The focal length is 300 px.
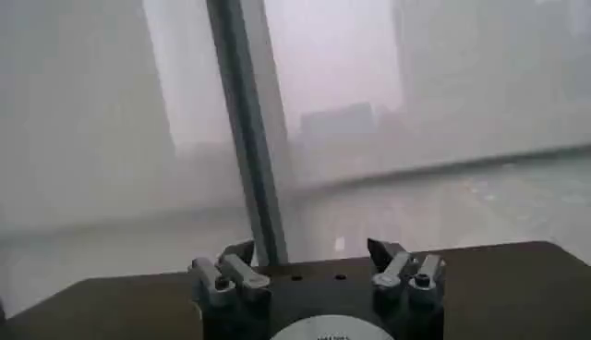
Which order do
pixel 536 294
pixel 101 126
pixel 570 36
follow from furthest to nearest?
pixel 101 126, pixel 570 36, pixel 536 294

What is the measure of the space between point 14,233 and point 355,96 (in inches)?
50.98

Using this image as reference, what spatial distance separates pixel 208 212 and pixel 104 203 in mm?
372

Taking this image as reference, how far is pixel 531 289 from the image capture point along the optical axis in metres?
0.469

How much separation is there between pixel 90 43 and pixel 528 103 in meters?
1.267

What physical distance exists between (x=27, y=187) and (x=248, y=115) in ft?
2.808

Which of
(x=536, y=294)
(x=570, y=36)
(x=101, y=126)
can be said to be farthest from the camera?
(x=101, y=126)

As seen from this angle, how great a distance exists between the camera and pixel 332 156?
861 millimetres

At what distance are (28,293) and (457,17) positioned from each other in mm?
1664

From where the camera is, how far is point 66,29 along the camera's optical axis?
0.943 m

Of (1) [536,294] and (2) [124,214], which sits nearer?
(1) [536,294]

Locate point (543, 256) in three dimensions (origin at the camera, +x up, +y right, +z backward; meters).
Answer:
(-0.152, 0.456, -0.552)

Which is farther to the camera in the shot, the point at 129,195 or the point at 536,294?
the point at 129,195

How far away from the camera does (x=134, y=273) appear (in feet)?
3.322

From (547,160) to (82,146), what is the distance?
1.368 m

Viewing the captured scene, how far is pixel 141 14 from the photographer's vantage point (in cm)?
89.2

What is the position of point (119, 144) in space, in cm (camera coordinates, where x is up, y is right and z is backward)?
(9.6, -57.6, -96.6)

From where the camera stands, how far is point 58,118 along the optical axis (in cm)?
99.0

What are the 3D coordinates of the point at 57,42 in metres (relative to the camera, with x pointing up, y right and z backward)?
(0.423, -0.770, -0.954)

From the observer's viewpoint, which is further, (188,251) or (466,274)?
(188,251)

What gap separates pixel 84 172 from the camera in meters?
1.002

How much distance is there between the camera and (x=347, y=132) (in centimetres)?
84.2

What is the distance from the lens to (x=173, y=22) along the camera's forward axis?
88.0cm
